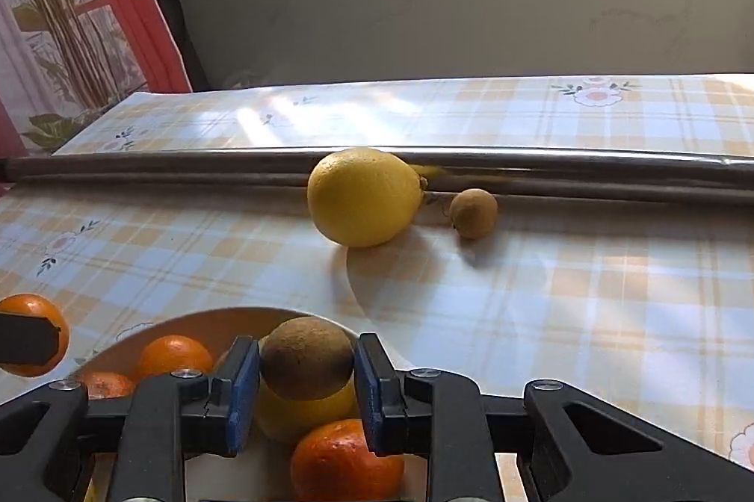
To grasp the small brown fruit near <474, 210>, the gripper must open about 2.6 cm.
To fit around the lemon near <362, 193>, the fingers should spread 6.2 cm.
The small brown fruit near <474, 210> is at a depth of 28.7 cm.
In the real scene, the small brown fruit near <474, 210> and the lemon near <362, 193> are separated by 6.1 cm, point to point.
